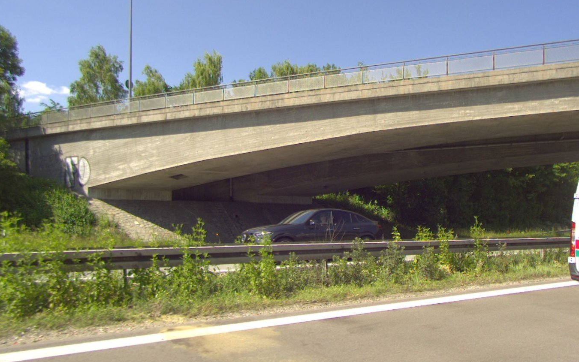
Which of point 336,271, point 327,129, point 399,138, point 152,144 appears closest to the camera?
point 336,271

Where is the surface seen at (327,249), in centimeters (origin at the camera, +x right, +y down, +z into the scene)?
(77, 134, 846)

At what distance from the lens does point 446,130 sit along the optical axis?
23.3 metres

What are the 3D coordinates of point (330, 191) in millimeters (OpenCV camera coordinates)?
(4007, 1036, 41029)

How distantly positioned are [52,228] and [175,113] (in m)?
21.2

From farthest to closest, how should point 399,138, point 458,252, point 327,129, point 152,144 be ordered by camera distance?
point 152,144
point 399,138
point 327,129
point 458,252

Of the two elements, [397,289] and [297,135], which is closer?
[397,289]

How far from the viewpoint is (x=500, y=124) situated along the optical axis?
2206cm

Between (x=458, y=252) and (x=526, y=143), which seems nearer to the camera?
(x=458, y=252)

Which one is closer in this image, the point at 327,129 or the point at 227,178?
the point at 327,129

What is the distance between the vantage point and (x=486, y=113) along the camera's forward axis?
2051cm

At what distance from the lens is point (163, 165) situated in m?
27.2

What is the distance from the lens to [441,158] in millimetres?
30274

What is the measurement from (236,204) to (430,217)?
19605 mm

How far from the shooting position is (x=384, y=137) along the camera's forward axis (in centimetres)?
2423

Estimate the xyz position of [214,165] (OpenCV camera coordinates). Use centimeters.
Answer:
(-493, -97, 2811)

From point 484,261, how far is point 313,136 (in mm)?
14114

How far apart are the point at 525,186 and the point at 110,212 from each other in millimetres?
46187

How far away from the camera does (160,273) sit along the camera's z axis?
6849mm

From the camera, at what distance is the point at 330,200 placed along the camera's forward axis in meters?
39.4

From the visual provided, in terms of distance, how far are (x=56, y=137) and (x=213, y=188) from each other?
12324 millimetres

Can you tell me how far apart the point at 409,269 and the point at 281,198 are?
27.8 meters

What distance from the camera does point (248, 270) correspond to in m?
8.53
